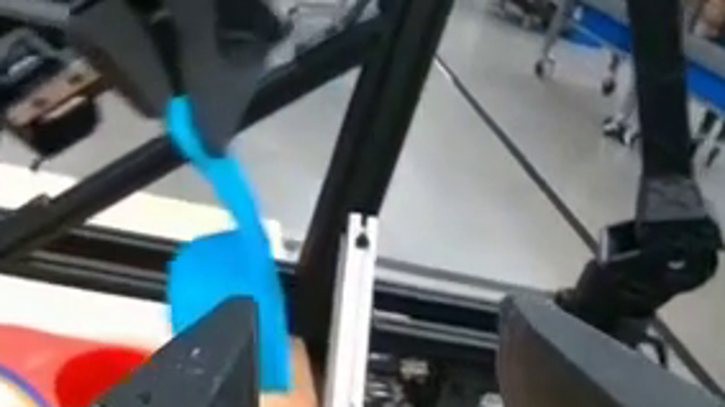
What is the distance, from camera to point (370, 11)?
1.674 feet

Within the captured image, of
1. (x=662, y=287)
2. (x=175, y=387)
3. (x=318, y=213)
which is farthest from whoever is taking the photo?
(x=662, y=287)

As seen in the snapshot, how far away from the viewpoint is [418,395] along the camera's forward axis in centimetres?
64.3

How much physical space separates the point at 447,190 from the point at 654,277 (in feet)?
8.76

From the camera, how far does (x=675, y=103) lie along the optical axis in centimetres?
61.4

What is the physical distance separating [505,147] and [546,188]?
0.41 metres

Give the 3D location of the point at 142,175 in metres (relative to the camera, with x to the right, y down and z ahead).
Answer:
(-0.141, -0.018, 0.519)

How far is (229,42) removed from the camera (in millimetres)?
310

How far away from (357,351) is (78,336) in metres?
0.19

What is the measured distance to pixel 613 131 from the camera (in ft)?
15.71

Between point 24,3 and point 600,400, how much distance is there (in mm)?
903

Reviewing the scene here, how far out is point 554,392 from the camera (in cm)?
8.6

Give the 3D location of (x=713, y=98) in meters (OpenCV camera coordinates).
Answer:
(1.668, -0.504, 4.082)

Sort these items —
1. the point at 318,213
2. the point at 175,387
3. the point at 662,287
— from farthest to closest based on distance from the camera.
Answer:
the point at 662,287 → the point at 318,213 → the point at 175,387

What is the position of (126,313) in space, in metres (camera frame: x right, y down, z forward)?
(-0.123, 0.057, 0.425)

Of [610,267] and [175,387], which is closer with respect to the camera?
[175,387]

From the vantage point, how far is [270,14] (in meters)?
0.32

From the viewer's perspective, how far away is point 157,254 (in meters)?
0.60

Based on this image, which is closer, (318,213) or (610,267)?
(318,213)

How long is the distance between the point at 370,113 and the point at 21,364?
26.2 centimetres

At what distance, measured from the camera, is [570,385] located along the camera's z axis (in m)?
0.08

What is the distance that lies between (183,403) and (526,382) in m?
0.04
